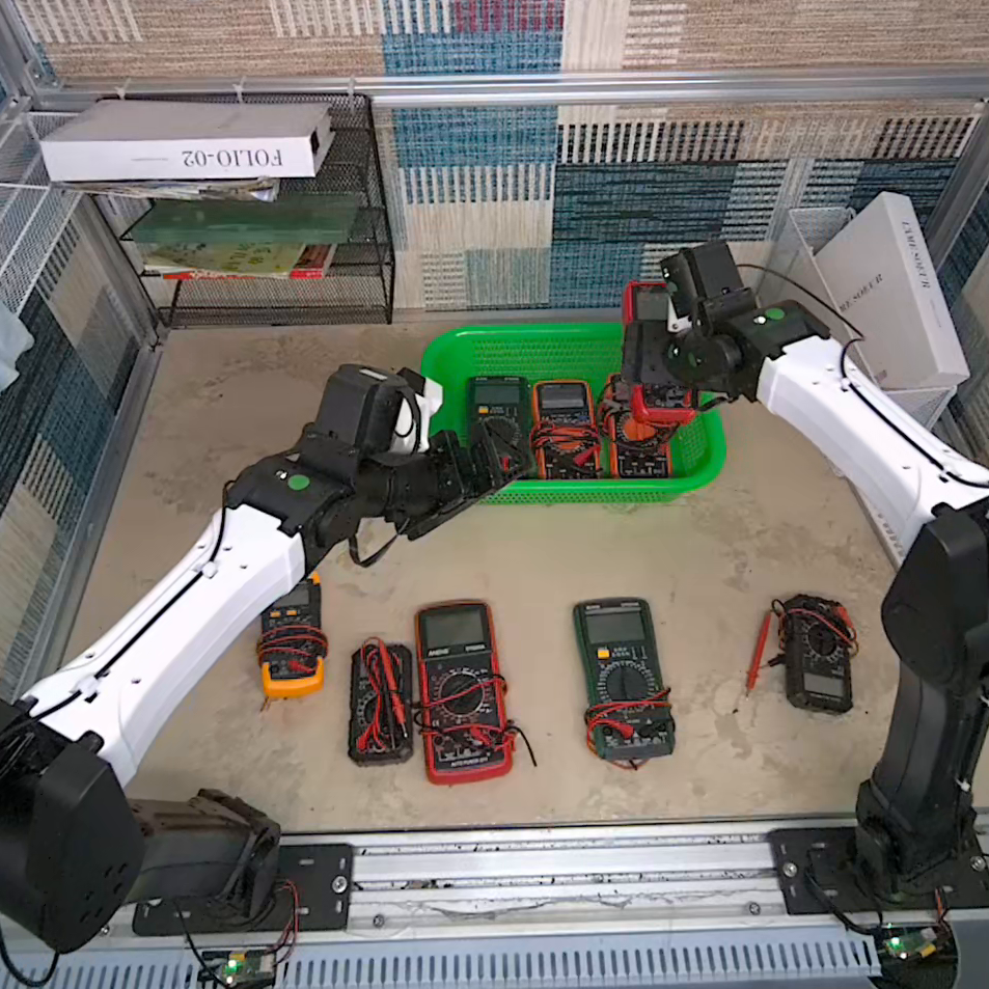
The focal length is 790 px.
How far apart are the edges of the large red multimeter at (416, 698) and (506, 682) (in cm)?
9.6
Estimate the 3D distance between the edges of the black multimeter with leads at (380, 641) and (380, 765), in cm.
12.2
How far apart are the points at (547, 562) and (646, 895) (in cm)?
35.8
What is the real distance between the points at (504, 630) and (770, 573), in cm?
33.1
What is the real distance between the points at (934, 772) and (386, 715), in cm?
49.7
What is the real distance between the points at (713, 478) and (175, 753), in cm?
67.0
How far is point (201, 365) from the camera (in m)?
1.173
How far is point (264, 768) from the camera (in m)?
0.822
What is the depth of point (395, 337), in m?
1.211
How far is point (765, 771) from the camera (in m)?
0.813
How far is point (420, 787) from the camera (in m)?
0.801
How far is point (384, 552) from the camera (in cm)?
68.0
